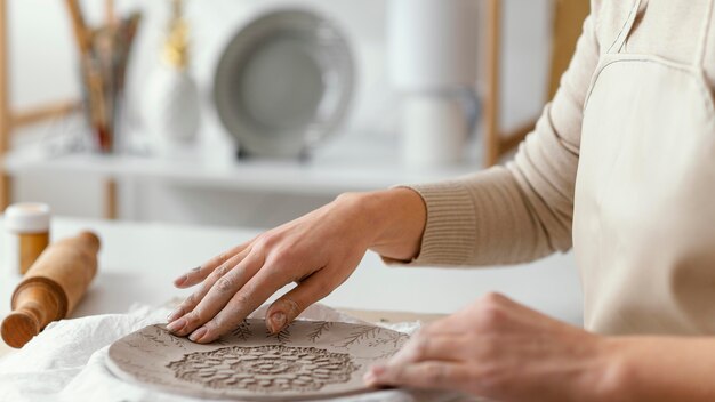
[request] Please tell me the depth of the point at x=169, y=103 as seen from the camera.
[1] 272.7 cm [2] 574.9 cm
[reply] [1] 272.7 cm
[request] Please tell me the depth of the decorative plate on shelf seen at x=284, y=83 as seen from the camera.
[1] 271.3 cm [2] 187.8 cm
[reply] [1] 271.3 cm
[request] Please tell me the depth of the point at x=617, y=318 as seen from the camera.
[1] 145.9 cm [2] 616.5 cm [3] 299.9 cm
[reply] [1] 145.9 cm
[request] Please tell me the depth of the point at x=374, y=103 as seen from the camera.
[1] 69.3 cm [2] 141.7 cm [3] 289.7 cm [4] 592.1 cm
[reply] [3] 289.7 cm
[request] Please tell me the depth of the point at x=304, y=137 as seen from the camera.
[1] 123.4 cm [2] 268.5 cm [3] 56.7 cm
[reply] [2] 268.5 cm
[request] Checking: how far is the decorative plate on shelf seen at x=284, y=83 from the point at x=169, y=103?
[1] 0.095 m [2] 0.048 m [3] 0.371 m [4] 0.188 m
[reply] [4] 0.188 m
